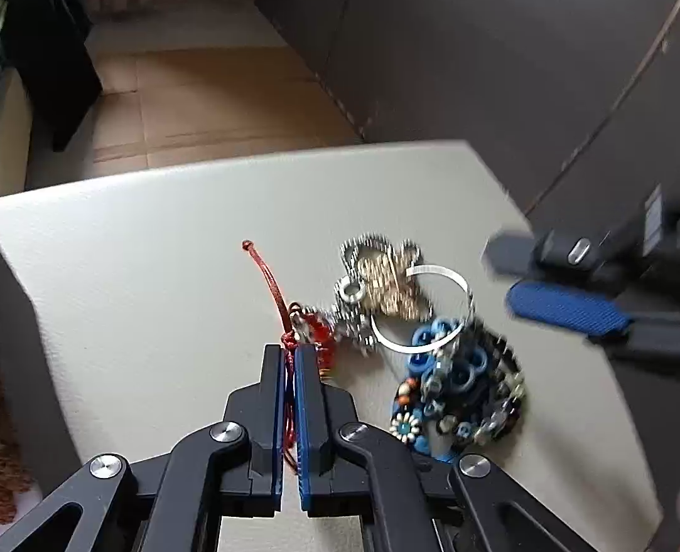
At what distance from the camera does the spot at (330,345) appear (centimeters)?
17.1 cm.
What's the length of the vector from the spot at (330,345) to the spot at (386,440) (centimeters)?
9.6 cm.
Does the spot at (53,84) fall at a range of less than 36 cm from the camera?
Nope.
From this vantage point, how far off is the spot at (168,21) (centimeters)?
108.7 cm.
Not the pixel distance, the real one: how far is the spot at (53,84) from the spot at (139,167) (centimeters)?
28.3 cm.
Checking: how far is the spot at (168,21) from the spot at (98,273) (centimeters)?
141.1 cm.
